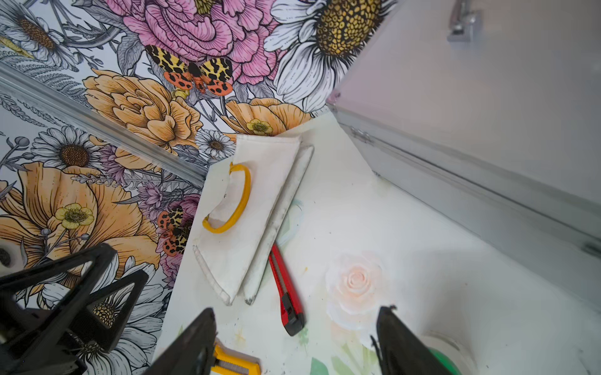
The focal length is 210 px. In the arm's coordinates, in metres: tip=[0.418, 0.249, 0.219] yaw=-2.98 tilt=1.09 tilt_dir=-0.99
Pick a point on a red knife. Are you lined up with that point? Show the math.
Red knife: pixel (285, 288)
Where the gripper would land if lowered straight down: (408, 315)
Error right in the image: about -0.183 m
Error up in the image: about 0.035 m
Image right, in the arm's axes = (cos(yaw), sin(yaw)) = (cos(-2.98), sin(-2.98)) = (-0.987, -0.161)
Image up, in the arm's axes = (-sin(yaw), cos(yaw)) = (0.161, -0.987)
Move = error right * image right + error up * image up = -0.183 * (-0.987, -0.161) + 0.035 * (0.161, -0.987) = (0.186, -0.005) m
Target = tip + move = (0.418, 0.249) + (0.186, -0.005) = (0.604, 0.244) m
Distance to move = sqrt(0.186^2 + (-0.005)^2) = 0.186 m
Lined up (within 0.02 m)? 0.186 >= 0.02, so no
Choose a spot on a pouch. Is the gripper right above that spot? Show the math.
Pouch: pixel (259, 194)
Where the gripper would land if lowered straight down: (408, 315)
Error right in the image: about -0.257 m
Error up in the image: about 0.221 m
Image right, in the arm's axes = (cos(yaw), sin(yaw)) = (cos(-2.98), sin(-2.98)) = (-0.987, -0.161)
Image up, in the arm's axes = (-sin(yaw), cos(yaw)) = (0.161, -0.987)
Move = error right * image right + error up * image up = -0.257 * (-0.987, -0.161) + 0.221 * (0.161, -0.987) = (0.289, -0.177) m
Target = tip + move = (0.418, 0.249) + (0.289, -0.177) = (0.707, 0.072) m
Distance to move = sqrt(0.289^2 + (-0.177)^2) = 0.339 m
Lined up (within 0.02 m)? 0.339 >= 0.02, so no
